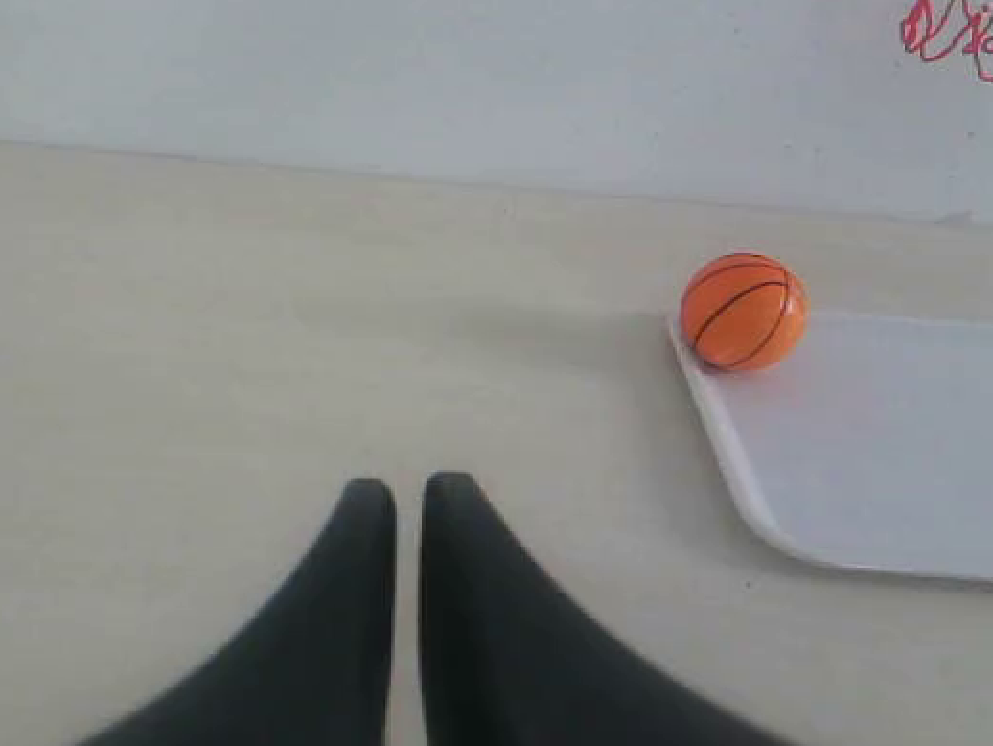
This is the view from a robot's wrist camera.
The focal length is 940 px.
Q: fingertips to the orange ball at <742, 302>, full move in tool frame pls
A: Right 0.161 m, down 0.075 m, forward 0.337 m.
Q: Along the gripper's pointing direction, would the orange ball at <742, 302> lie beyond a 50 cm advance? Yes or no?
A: No.
